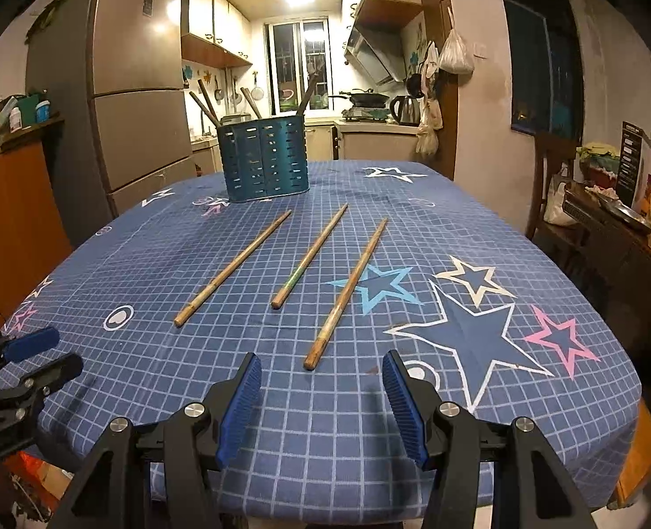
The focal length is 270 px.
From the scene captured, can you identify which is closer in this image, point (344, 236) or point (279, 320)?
point (279, 320)

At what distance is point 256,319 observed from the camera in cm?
19.3

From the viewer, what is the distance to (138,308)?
0.683 feet

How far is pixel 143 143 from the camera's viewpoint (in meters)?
0.776

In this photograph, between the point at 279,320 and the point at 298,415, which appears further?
the point at 279,320

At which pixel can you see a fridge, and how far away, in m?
[138, 112], 0.705 m

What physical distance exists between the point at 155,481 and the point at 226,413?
81 mm

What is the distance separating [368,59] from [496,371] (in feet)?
8.769

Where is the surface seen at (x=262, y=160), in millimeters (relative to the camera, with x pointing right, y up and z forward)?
(-103, 173, 420)

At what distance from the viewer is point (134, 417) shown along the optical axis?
11.5 centimetres

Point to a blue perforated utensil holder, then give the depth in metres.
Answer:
(263, 159), 0.419 metres

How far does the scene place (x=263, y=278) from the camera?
23.8 cm

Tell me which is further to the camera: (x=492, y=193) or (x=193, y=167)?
(x=492, y=193)

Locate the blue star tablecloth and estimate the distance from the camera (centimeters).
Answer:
(476,231), 30.2 centimeters

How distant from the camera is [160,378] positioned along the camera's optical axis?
0.143m

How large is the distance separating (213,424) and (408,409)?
0.205 feet

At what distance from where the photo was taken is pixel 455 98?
41.80 inches

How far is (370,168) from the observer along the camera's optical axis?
0.612 m

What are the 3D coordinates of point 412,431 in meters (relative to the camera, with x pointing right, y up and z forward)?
(0.028, -0.052, 0.070)

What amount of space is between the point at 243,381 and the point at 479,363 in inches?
5.44

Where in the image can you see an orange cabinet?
[8,196]
